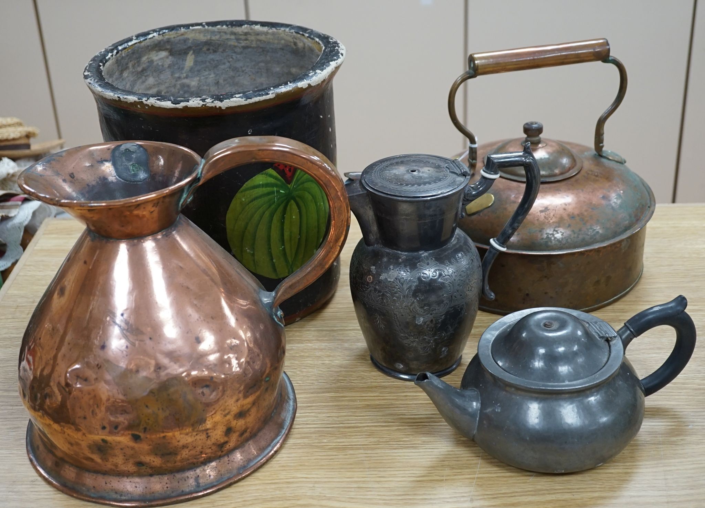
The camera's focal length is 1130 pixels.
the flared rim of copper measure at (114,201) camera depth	92.7 cm.
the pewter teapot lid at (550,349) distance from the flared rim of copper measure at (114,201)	38.7 cm.
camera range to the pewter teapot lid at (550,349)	97.1 cm.
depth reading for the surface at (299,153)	98.8 cm.
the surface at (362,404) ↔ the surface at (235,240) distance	21.4 cm.
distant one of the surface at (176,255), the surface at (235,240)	The surface at (235,240).
